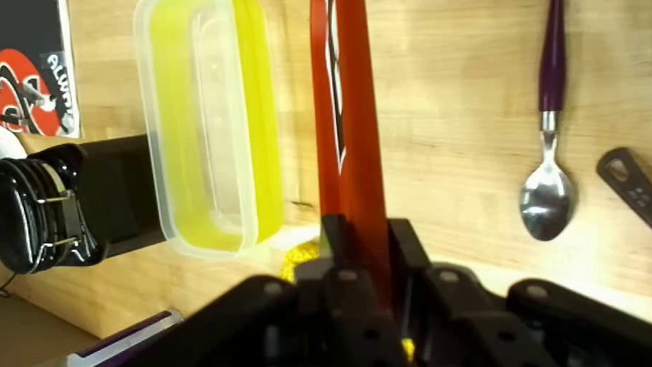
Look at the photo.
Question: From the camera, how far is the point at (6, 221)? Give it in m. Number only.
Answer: 0.448

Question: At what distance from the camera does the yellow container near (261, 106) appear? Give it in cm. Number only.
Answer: 43.9

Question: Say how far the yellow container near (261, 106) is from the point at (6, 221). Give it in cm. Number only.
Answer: 25.2

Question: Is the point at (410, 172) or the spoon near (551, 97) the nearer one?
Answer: spoon near (551, 97)

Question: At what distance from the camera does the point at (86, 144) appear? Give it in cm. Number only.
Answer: 49.6

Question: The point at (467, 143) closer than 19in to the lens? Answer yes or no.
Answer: Yes.

